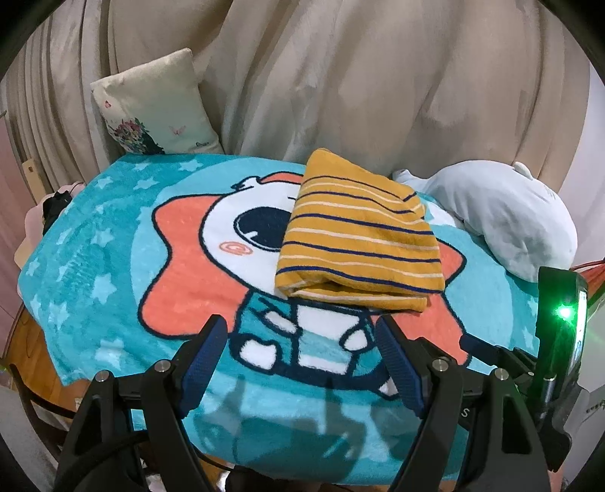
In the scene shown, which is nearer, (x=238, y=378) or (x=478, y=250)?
(x=238, y=378)

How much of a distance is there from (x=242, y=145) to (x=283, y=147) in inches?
4.24

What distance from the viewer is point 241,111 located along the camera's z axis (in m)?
0.443

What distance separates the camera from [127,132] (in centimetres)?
38.8

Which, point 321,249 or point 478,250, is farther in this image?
point 478,250

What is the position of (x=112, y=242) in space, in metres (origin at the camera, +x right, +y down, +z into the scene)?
(-0.323, -0.021, 0.300)

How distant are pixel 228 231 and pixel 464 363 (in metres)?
0.391

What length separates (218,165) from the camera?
45.7 cm

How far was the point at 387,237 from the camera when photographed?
290 millimetres

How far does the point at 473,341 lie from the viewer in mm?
181

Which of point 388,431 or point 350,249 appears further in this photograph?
point 350,249

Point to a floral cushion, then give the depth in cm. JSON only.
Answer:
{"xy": [155, 110], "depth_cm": 34.4}

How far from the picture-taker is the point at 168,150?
1.503 feet

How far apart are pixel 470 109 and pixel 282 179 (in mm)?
436

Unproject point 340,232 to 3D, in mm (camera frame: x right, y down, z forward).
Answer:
(49, -29, 290)

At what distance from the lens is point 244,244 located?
12.69 inches

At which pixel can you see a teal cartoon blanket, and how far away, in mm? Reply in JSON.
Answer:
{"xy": [114, 242], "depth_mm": 300}

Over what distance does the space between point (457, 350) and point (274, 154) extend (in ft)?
1.779

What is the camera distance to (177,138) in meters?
0.430
